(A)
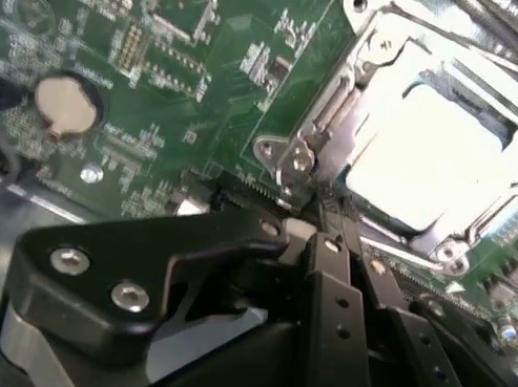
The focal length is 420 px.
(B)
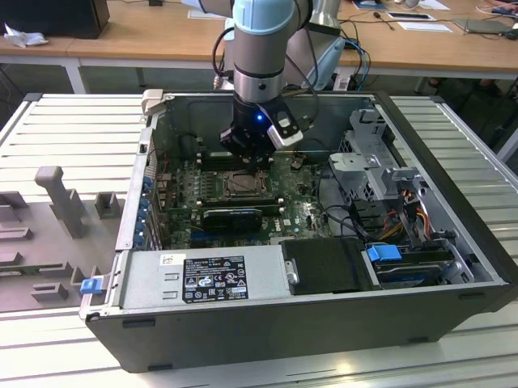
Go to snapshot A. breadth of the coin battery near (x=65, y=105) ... 0.9 inches
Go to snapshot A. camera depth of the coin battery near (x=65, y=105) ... 5.6 inches
